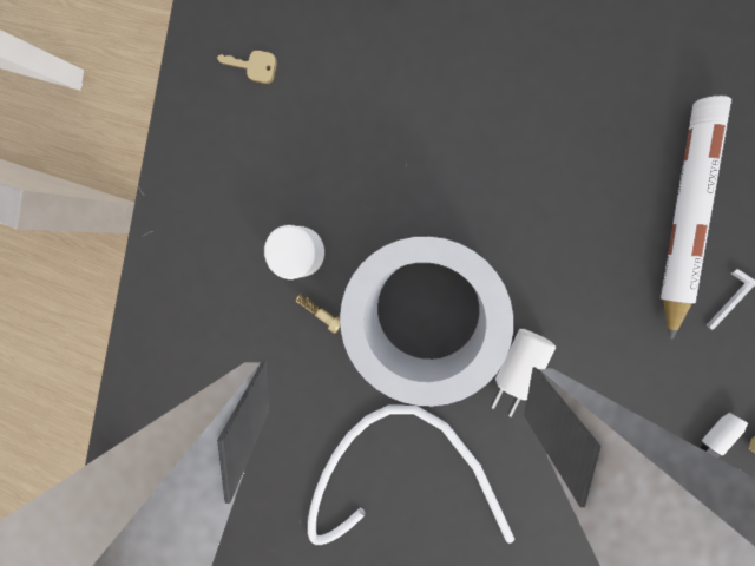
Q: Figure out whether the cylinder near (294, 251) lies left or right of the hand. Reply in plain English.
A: Easy: left.
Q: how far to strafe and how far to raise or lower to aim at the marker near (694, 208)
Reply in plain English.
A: Move 7.4 in to the right and 1.6 in up.
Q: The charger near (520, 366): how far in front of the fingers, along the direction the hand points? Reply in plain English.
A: Looks like 4.6 in.
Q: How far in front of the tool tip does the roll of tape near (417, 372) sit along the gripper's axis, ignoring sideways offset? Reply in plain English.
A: It's 4.8 in.
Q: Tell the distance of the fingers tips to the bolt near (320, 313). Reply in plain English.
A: approx 6.9 in
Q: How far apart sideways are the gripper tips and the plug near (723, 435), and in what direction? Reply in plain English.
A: About 8.6 in to the right.
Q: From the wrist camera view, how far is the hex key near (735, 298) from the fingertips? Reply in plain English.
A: 10.0 in.
